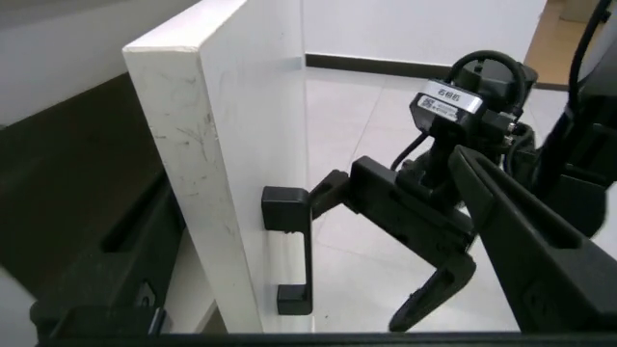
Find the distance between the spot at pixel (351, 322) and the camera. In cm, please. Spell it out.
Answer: Sixty-nine centimetres.
